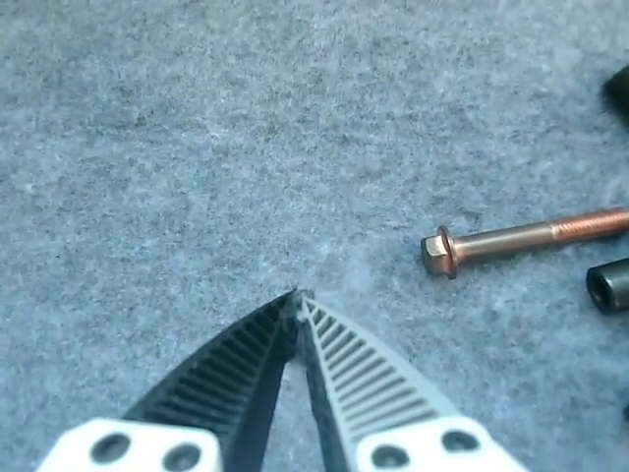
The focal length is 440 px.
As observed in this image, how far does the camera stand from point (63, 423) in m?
0.194

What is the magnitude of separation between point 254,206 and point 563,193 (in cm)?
12.2

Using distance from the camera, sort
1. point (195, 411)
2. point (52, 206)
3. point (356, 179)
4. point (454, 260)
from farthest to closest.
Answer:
point (52, 206)
point (356, 179)
point (454, 260)
point (195, 411)

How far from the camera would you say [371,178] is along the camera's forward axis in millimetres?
181

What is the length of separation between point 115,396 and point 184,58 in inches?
5.94

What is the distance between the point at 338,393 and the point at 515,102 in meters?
0.140

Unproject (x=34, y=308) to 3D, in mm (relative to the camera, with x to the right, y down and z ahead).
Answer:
(-126, 33, 201)

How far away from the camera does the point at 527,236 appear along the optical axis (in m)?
0.163

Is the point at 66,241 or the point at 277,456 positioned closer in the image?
the point at 277,456

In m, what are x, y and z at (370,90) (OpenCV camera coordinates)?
(0.023, -0.060, 0.184)

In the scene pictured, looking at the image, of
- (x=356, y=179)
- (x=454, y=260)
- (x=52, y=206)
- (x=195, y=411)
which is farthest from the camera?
(x=52, y=206)

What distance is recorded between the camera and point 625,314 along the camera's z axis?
16.3 cm

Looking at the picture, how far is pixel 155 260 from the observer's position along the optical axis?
7.61 inches

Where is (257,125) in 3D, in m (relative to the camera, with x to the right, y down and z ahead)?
(-0.025, -0.048, 0.191)

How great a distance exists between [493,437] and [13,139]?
0.246 m

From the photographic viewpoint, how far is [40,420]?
0.196 metres

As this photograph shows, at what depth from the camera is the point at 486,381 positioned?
168 millimetres

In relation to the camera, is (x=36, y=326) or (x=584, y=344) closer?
(x=584, y=344)

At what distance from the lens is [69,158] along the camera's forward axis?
0.204 meters

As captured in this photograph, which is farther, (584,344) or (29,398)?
(29,398)

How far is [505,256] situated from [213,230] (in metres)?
0.119

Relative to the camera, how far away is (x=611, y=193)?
0.547 feet

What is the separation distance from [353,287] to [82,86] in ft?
0.509
